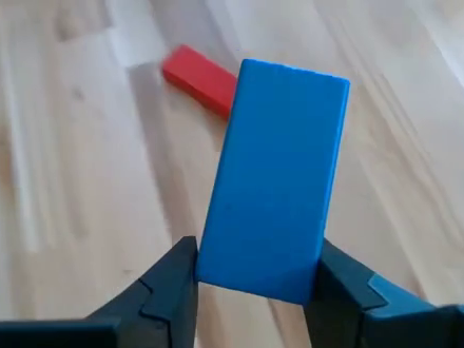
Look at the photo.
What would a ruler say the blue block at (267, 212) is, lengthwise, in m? 0.059 metres
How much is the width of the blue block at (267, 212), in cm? 2.8 centimetres
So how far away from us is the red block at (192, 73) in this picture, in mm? 230 millimetres
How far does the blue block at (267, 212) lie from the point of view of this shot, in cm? 8.6 centimetres
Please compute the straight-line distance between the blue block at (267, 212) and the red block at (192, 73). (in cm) 16.9 centimetres
